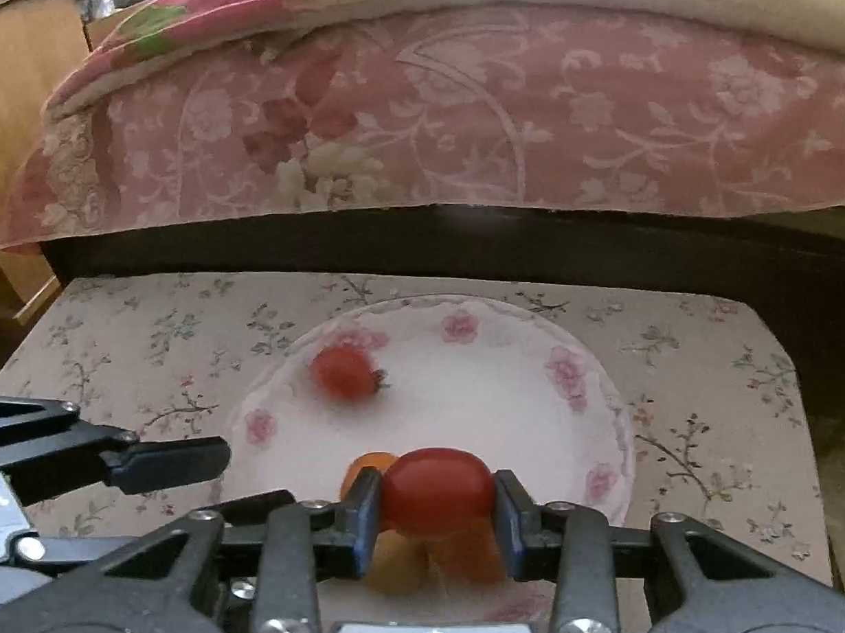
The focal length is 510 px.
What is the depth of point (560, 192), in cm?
26.5
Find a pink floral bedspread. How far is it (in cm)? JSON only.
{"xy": [541, 106], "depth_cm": 24.5}
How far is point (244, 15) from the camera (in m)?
0.23
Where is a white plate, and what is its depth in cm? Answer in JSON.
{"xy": [488, 379], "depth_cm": 25.4}
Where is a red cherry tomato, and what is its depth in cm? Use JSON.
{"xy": [437, 493], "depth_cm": 13.1}
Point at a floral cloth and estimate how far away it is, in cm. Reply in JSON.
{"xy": [163, 358], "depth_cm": 32.1}
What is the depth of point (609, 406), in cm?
20.7
